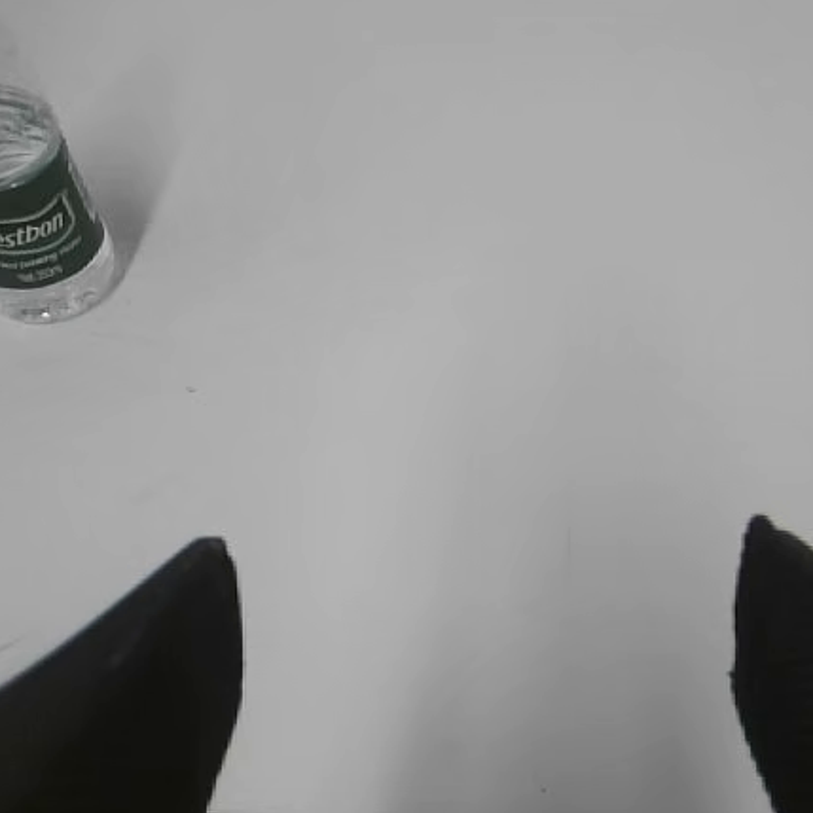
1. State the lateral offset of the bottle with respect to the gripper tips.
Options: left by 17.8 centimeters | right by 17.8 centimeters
left by 17.8 centimeters
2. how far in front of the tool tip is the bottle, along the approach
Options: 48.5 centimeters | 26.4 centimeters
26.4 centimeters
